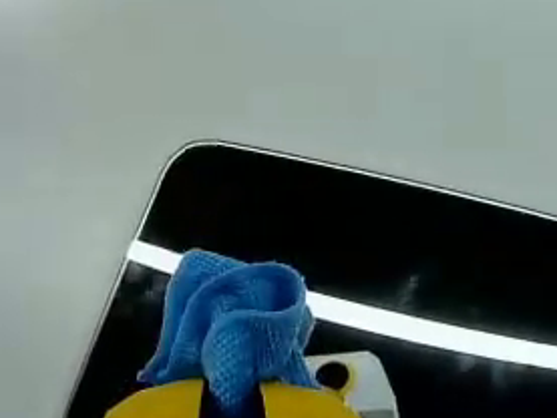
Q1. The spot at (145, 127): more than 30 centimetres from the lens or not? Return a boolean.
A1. False

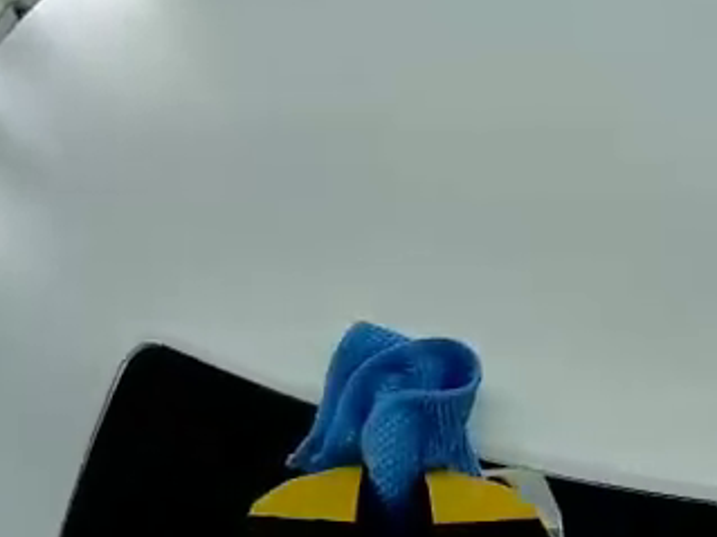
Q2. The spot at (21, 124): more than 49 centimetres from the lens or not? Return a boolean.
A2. False

